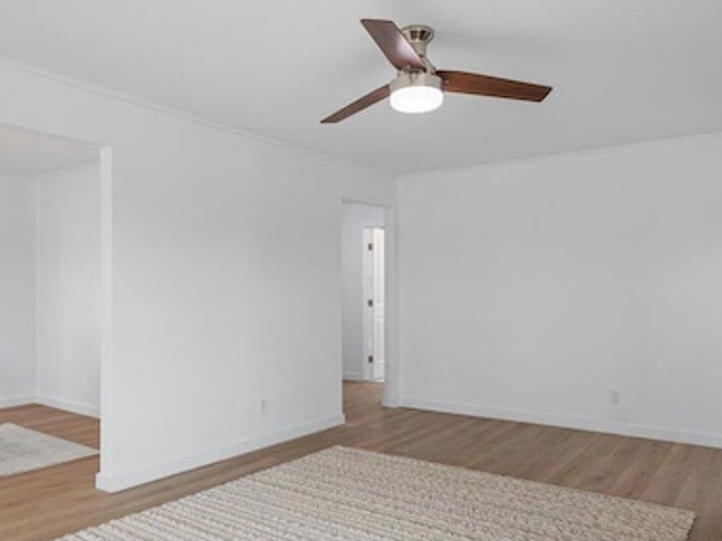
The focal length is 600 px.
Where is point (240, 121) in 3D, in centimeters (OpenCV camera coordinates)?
(-87, -107, 438)

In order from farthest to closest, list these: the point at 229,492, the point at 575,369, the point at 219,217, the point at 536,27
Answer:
the point at 575,369, the point at 219,217, the point at 229,492, the point at 536,27

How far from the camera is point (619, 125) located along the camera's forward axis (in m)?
4.51

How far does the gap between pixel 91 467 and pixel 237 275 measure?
170 centimetres

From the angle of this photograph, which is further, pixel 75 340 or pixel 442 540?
pixel 75 340

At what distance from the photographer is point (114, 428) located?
368 cm

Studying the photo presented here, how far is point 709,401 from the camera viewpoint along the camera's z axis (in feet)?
15.3

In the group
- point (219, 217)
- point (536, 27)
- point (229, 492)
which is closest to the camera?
point (536, 27)

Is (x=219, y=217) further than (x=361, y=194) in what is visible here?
No

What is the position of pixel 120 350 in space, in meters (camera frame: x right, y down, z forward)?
(-1.52, 0.51, 3.74)

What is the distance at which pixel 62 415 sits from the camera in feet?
19.1

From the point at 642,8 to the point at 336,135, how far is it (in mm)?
2539

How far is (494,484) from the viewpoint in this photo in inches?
146

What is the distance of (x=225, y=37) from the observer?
2.96 meters

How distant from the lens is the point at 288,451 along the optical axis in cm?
456

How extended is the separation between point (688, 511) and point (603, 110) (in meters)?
2.59

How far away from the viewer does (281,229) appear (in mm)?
5000

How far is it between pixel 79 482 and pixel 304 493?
1.49m

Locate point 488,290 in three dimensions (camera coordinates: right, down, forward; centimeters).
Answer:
(124, 20, 581)

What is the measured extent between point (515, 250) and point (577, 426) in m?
1.69

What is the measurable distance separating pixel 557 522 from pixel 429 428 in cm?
226

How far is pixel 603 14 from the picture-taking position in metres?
2.72

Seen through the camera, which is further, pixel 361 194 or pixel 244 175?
pixel 361 194
